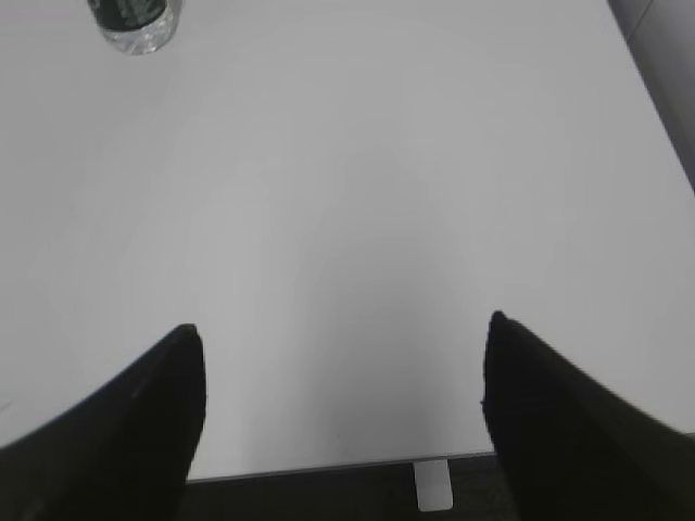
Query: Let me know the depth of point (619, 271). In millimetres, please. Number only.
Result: 372
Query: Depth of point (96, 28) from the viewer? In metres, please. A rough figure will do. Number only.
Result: 0.49
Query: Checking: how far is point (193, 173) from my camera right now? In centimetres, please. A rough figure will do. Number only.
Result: 41
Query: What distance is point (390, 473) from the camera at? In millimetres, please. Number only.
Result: 320
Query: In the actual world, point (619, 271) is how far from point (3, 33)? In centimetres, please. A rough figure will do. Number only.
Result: 55
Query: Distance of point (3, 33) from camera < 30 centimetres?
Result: Nope
